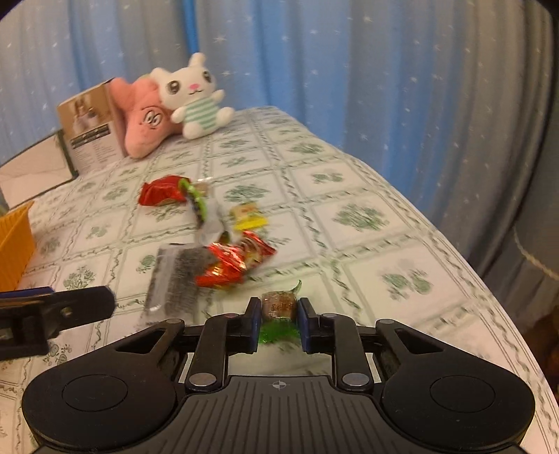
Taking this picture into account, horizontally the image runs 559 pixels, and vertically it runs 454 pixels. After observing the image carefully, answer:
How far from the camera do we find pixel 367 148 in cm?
75.6

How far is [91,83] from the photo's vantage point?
1.986 ft

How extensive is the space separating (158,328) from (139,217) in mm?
251

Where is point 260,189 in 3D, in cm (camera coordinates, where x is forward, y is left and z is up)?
(30.5, 2.1, 6.2)

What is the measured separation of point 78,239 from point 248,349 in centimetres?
31.5

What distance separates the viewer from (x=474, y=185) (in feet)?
2.498

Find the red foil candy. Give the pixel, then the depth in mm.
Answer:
(234, 261), 188 mm

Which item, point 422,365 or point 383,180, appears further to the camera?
point 383,180

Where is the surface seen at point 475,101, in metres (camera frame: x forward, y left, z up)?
(0.597, -0.663, 0.473)

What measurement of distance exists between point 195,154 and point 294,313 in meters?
0.370

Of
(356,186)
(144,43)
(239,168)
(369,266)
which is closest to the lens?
(369,266)

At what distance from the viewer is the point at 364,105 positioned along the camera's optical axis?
2.205ft

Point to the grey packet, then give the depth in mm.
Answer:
(178, 275), 186 mm

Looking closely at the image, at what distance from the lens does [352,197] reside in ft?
0.904

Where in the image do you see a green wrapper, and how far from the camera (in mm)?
[278, 305], 132 mm

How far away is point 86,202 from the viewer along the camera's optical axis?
34.3 centimetres

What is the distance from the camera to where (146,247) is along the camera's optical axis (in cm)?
24.5

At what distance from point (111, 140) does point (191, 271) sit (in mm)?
459

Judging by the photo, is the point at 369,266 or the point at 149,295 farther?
the point at 369,266

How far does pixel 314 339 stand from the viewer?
0.090m
